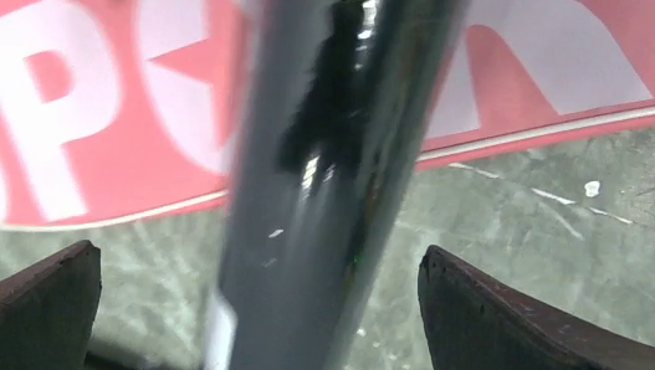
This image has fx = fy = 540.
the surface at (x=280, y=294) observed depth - 19.3 cm.
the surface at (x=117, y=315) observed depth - 31.5 cm.
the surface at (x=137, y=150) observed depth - 24.4 cm.
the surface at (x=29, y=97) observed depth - 24.5 cm.
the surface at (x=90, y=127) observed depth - 24.5 cm.
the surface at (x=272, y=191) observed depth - 17.5 cm.
